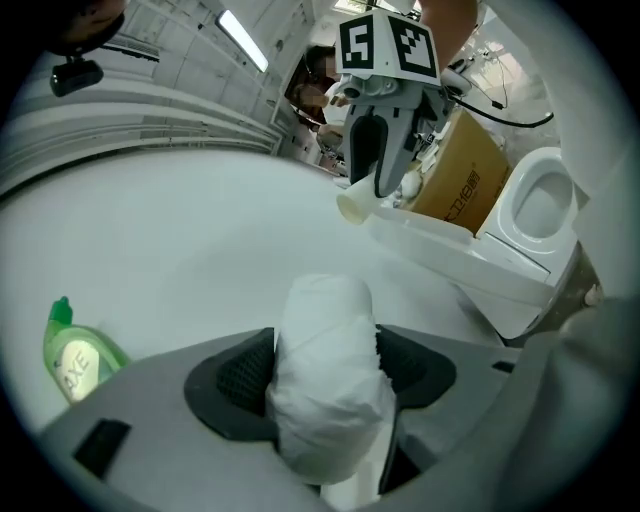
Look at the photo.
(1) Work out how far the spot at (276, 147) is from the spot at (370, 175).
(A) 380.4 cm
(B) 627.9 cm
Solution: A
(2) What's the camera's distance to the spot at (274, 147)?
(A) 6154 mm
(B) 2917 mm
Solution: B
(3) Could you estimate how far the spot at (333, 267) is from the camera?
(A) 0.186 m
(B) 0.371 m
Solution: B
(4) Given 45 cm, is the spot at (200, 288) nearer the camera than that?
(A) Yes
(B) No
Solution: A
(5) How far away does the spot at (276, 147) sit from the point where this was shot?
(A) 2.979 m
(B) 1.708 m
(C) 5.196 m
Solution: A
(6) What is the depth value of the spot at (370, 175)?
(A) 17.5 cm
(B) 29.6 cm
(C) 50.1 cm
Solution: A
